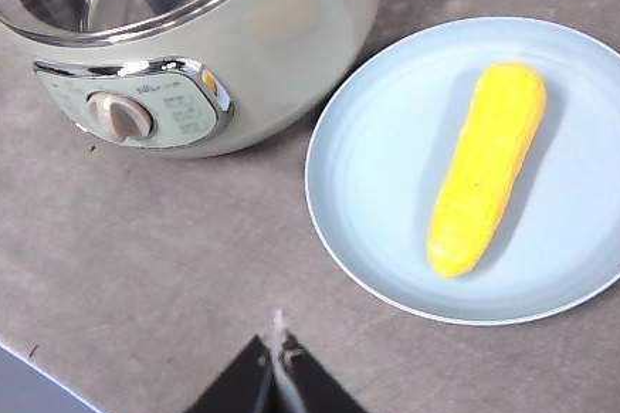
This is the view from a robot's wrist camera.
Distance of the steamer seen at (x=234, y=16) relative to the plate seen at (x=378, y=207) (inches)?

I'd say 6 in.

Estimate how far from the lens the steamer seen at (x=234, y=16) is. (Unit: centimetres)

About 33 cm from the camera.

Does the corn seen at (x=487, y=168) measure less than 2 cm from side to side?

No

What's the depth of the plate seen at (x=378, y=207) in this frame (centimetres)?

39 cm from the camera.

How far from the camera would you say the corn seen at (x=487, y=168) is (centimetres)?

Close to 35 cm.

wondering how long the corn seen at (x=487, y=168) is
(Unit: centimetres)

Around 13 cm, longest side.

